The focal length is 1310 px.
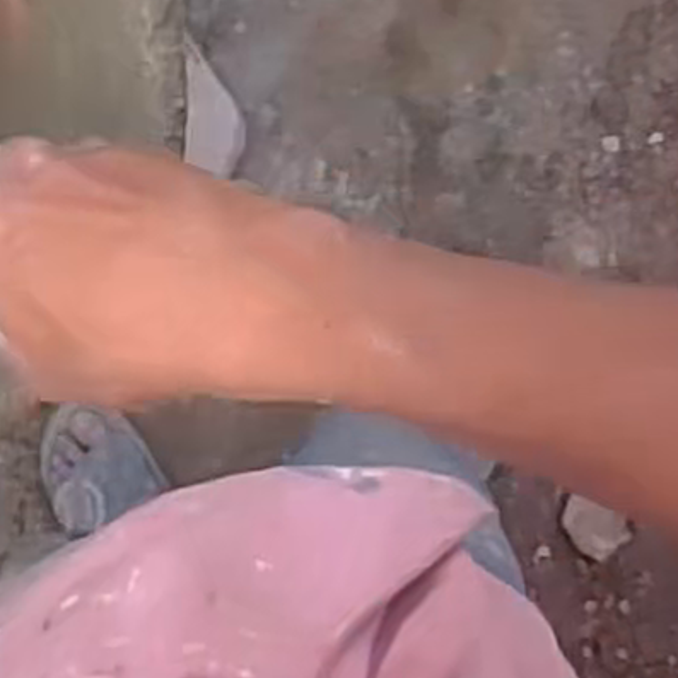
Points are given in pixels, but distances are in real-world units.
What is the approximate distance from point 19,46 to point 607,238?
107.3cm

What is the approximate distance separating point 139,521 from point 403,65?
1.07 meters

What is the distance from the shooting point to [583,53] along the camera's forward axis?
152.7cm

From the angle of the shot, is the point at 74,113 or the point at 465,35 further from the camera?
the point at 465,35

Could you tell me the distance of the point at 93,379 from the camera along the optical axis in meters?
0.36

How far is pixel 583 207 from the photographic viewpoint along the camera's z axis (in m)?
1.52

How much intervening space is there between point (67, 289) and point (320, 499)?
0.22m

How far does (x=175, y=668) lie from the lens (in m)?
0.46

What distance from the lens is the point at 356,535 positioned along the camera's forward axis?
53.3cm

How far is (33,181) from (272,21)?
1.19 meters

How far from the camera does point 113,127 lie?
517 millimetres

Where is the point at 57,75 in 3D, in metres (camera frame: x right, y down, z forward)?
(-0.116, -0.108, 0.522)

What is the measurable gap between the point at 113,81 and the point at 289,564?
20.1 centimetres

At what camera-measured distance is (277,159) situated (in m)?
1.53

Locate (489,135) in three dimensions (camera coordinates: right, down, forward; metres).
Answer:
(0.172, -0.236, 1.531)

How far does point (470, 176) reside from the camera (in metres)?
1.53

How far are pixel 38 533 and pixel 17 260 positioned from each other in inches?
8.75

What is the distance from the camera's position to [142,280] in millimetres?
357

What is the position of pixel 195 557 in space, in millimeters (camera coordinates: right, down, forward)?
(-57, 85, 518)
